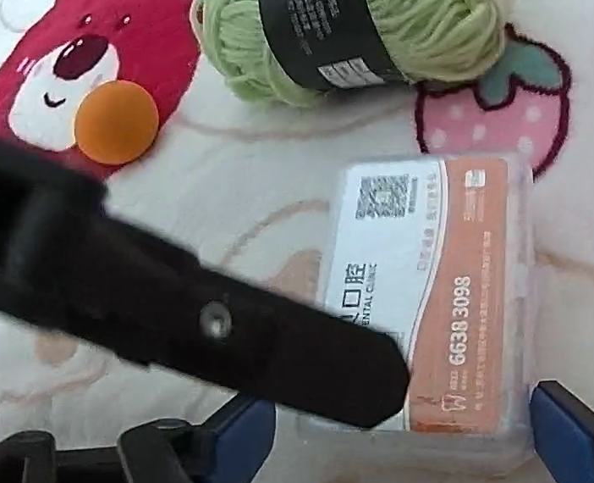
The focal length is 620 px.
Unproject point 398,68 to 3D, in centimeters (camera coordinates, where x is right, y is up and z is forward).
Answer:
(3.6, 6.3, 22.1)

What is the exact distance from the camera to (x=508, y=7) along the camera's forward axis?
24.0cm

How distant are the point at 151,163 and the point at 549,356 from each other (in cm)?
20.1

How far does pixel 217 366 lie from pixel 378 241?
0.213 feet

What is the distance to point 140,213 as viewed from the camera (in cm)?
27.4

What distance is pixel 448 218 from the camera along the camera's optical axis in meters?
0.142

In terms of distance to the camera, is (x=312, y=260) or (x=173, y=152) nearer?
(x=312, y=260)

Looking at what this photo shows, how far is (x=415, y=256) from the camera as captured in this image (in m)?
0.141

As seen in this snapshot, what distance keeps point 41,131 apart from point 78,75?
0.139ft

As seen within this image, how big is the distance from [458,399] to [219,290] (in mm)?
57

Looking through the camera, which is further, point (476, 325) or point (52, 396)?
point (52, 396)

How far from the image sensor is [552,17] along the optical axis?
0.743 ft

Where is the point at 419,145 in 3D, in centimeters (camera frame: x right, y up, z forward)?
(4.4, 3.5, 22.4)

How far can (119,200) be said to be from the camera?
286mm

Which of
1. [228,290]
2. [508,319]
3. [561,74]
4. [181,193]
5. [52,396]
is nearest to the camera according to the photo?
[228,290]

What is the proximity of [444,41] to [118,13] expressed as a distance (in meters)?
0.261

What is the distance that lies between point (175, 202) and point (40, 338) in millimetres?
84

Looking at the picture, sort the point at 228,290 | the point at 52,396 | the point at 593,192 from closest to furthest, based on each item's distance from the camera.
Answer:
1. the point at 228,290
2. the point at 593,192
3. the point at 52,396

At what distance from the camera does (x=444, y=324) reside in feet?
0.429

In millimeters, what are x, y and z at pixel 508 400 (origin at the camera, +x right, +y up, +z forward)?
(41, -31, 116)

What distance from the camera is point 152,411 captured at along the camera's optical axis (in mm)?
212

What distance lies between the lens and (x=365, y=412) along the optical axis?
0.103 metres

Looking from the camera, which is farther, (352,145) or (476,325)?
(352,145)
